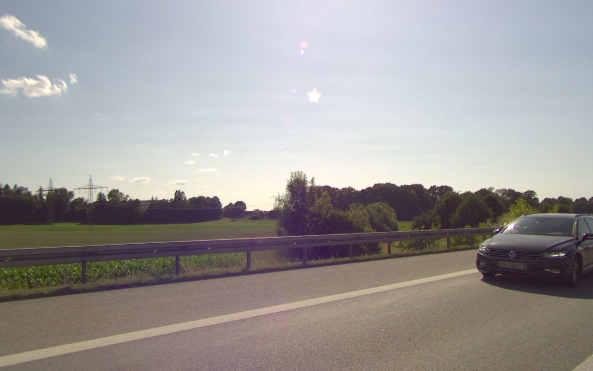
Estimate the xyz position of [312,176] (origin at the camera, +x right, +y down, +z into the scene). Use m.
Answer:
(1.57, -0.88, 43.10)

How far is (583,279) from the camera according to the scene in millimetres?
9514

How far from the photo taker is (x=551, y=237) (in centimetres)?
925

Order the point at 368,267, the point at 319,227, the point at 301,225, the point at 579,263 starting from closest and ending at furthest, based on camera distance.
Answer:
the point at 579,263 → the point at 368,267 → the point at 301,225 → the point at 319,227

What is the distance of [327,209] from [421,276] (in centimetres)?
3195

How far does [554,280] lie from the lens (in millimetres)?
9302

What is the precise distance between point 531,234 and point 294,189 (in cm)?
3280

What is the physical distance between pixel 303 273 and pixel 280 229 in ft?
110

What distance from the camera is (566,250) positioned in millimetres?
8969

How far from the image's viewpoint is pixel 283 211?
43.3 meters

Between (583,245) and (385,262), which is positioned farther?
(385,262)

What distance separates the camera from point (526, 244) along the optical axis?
9204 millimetres

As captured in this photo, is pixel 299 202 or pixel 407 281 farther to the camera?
pixel 299 202

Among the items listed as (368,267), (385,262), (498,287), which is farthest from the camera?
(385,262)

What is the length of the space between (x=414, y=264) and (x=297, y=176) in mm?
31286

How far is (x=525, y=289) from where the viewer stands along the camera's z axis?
8.35 meters

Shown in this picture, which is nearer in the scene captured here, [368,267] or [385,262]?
[368,267]

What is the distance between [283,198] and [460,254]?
2958 cm

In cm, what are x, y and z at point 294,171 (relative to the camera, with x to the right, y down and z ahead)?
(-23, -129, 4251)

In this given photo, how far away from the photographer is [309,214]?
42104 mm

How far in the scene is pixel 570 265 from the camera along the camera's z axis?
8.71 meters

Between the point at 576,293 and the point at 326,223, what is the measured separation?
3545 cm

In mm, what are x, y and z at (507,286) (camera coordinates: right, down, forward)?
(4020, 1872, 8397)
